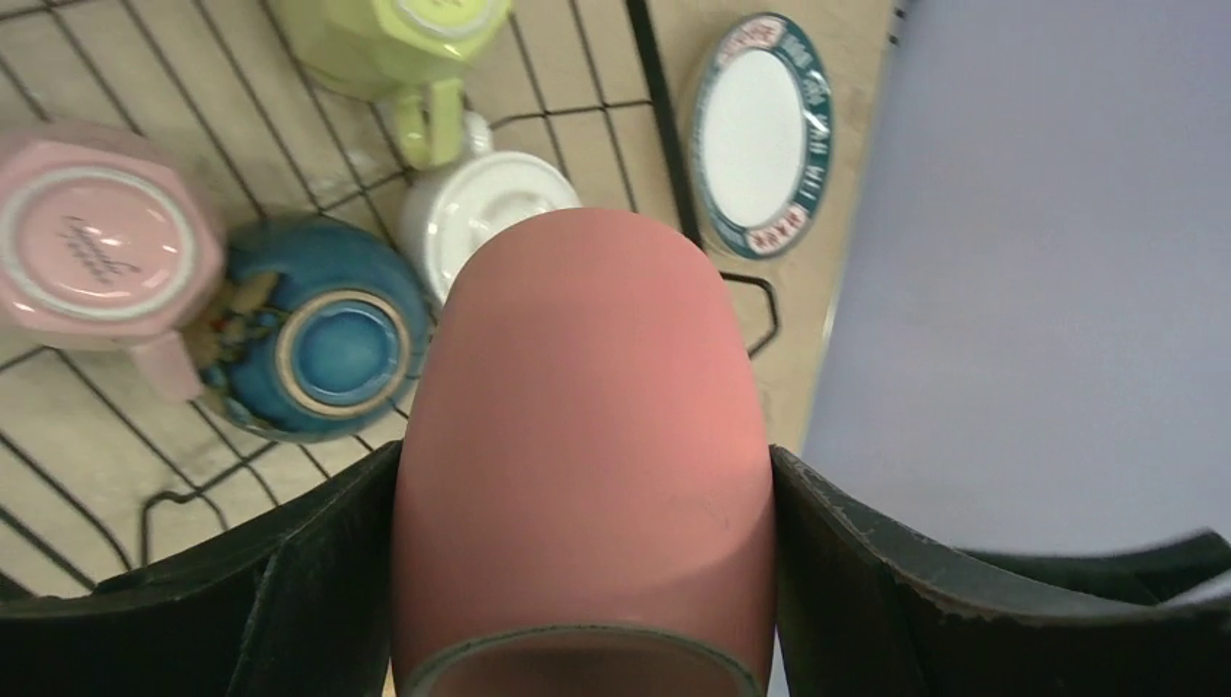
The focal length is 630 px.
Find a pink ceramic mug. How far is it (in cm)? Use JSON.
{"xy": [582, 516], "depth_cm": 9.2}
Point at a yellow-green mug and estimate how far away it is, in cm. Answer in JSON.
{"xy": [382, 50], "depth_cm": 25.0}
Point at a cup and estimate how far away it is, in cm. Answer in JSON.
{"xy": [494, 189], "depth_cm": 34.2}
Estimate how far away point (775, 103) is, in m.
0.553
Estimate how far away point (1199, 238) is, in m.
0.554
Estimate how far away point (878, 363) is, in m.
0.766
